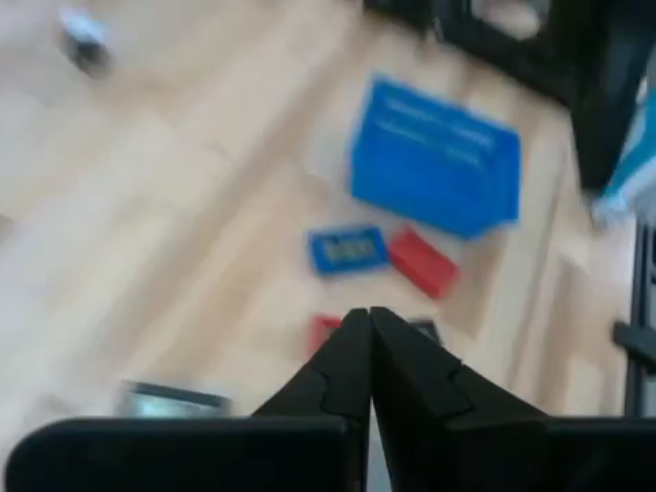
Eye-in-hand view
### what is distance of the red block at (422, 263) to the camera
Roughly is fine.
39cm.

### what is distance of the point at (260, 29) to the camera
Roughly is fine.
51cm.

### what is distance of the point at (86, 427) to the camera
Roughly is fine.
3cm.

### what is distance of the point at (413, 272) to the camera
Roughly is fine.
38cm.

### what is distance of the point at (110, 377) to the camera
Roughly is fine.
30cm.

